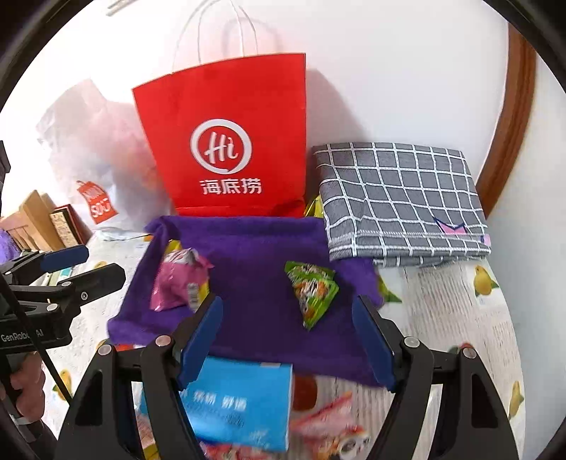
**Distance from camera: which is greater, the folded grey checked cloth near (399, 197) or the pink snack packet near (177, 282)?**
the folded grey checked cloth

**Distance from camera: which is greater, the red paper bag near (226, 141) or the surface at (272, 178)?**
the surface at (272, 178)

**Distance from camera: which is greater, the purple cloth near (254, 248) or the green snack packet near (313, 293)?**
the purple cloth

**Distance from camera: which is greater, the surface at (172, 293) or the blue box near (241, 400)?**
the surface at (172, 293)

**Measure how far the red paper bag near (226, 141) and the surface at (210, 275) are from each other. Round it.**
approximately 0.19 m

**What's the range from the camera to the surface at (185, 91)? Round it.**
approximately 0.19 m

